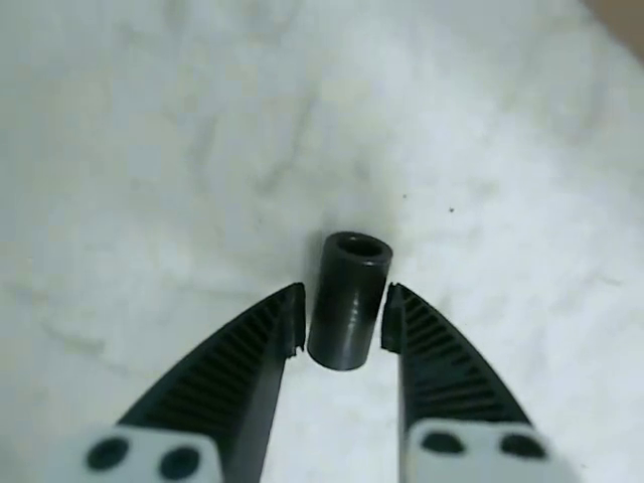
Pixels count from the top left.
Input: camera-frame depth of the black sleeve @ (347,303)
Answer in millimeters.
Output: Depth: 121mm.
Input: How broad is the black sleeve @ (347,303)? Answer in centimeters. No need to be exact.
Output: Just about 2cm.
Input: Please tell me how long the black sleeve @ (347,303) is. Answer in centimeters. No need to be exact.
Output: Probably 4cm.
